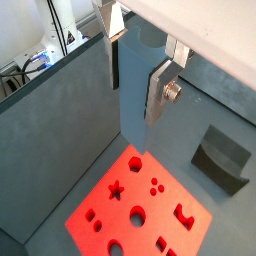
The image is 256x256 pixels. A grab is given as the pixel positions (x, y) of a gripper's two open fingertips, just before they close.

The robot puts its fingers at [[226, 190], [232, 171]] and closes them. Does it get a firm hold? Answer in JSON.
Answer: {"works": true}

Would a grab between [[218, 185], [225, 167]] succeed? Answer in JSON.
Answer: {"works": true}

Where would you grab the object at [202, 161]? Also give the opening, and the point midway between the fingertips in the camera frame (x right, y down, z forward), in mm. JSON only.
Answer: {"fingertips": [[220, 188], [226, 167]], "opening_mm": 53, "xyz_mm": [253, 94, 397]}

